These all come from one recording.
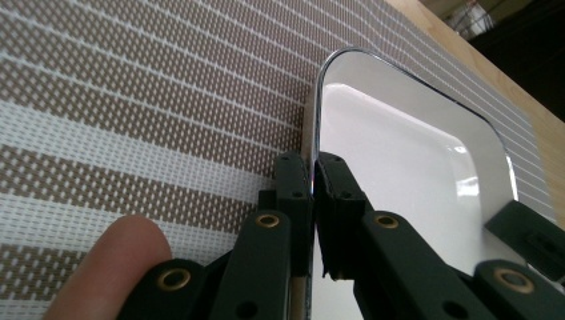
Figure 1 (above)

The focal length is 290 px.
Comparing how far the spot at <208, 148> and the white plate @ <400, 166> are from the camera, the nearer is the spot at <208, 148>.
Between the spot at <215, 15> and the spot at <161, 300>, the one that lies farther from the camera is the spot at <215, 15>.
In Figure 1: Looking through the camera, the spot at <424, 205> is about 16 cm away.
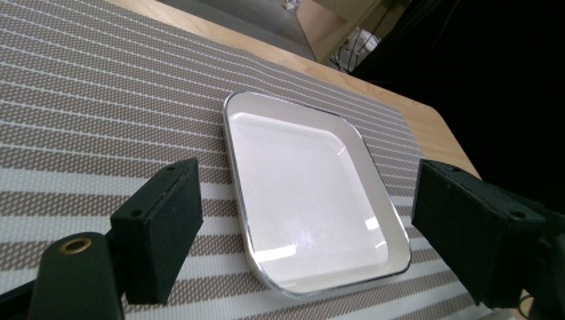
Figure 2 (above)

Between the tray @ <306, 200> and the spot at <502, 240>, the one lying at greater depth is the tray @ <306, 200>.
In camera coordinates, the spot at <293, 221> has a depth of 21 cm.
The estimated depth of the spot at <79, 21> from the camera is 19 cm.
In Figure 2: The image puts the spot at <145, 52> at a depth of 21 cm.
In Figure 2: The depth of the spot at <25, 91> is 15 cm.
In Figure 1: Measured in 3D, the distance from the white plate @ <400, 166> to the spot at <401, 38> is 10 cm.
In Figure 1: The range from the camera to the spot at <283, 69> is 13 cm.
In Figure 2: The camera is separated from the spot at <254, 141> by 23 cm.
